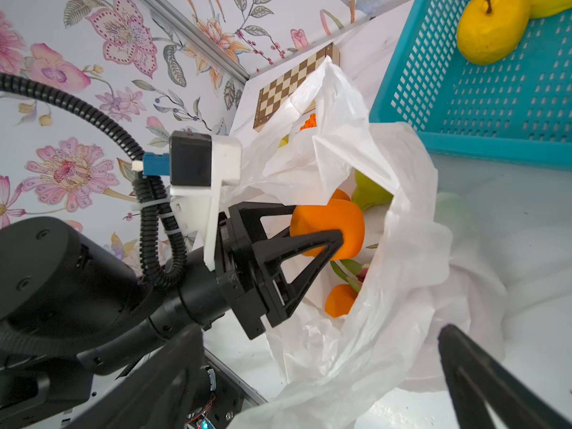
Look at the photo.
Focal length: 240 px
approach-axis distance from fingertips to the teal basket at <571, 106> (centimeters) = 21.5
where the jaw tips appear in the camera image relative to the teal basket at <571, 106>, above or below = below
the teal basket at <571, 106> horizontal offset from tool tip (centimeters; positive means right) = 28.1
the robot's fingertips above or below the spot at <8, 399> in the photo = above
